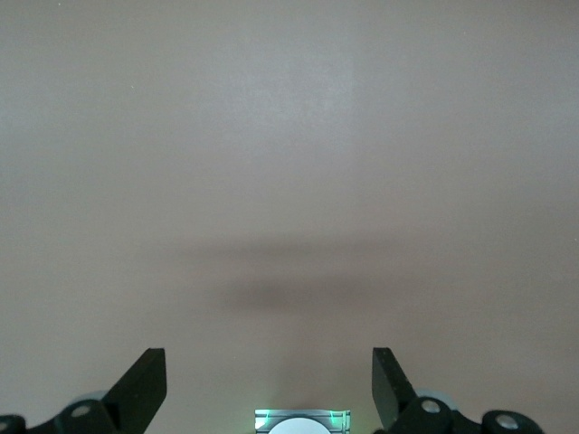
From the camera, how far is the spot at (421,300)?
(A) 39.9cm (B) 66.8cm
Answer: B
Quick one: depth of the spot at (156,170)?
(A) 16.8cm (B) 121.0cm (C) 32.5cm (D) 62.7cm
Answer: D
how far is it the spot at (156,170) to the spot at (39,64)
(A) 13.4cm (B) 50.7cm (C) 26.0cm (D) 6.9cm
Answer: C
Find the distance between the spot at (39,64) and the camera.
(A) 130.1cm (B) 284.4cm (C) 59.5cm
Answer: C
